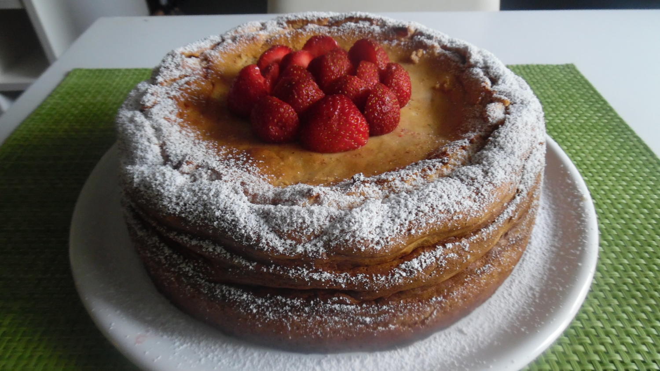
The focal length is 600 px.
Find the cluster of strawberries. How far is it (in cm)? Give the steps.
Location: (322, 93)
Endpoints: (227, 99), (409, 91)
Span in pixels = √((409 - 227)² + (99 - 91)²) = 182 px
True span ≈ 10.7 cm
Depth = focal length × true span / span in pixels = 600 × 10.7 / 182 = 35.3 cm
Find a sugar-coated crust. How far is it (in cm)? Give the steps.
Location: (332, 227)
Endpoints: (127, 211), (537, 201)
Span in pixels = √((537 - 127)² + (211 - 201)²) = 410 px
True span ≈ 20.6 cm
Depth = focal length × true span / span in pixels = 600 × 20.6 / 410 = 30.1 cm
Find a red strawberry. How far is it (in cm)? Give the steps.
Location: (335, 126)
Endpoints: (300, 130), (366, 122)
Span in pixels = √((366 - 300)² + (130 - 122)²) = 66 px
True span ≈ 3.7 cm
Depth = focal length × true span / span in pixels = 600 × 3.7 / 66 = 33.6 cm
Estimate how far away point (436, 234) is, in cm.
29.0
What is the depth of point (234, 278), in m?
0.299
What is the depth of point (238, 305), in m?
0.301
